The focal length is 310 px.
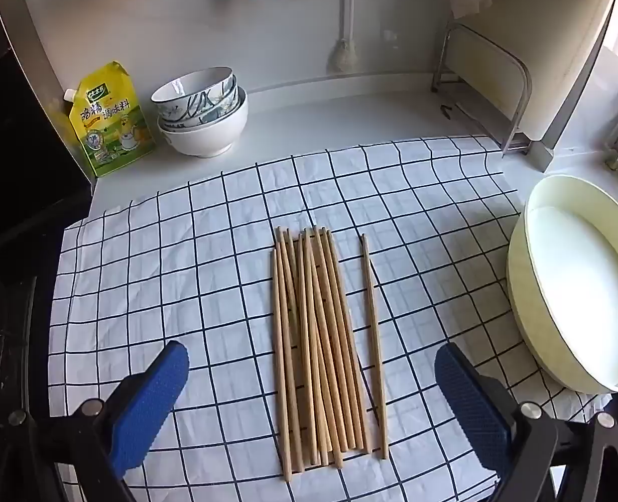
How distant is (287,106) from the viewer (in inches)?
19.58

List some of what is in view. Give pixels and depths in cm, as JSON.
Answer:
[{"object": "single chopstick", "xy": [374, 348], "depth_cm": 27.7}, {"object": "stacked bowls", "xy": [203, 115], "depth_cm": 34.3}, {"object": "checked cloth", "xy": [162, 273], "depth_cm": 33.0}]

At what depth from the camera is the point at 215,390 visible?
0.858ft

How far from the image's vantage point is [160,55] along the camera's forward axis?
35.8 cm

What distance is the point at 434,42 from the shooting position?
44.6cm

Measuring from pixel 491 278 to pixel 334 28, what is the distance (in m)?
0.436

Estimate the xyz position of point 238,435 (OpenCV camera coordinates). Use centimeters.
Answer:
(-6.5, 16.7, 23.7)

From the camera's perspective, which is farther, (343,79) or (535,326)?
(343,79)

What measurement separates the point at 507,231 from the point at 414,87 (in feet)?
1.142

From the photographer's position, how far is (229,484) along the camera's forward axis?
0.692 ft

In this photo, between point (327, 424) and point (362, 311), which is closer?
point (327, 424)

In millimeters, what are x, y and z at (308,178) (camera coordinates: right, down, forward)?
(-1, -93, 386)

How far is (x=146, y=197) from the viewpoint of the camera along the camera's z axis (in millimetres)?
377

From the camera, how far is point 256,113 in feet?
1.607

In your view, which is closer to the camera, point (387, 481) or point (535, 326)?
point (387, 481)

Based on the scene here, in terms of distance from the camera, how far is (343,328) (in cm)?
28.6

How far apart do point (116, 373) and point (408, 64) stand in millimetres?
659

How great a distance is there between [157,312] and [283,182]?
219 millimetres
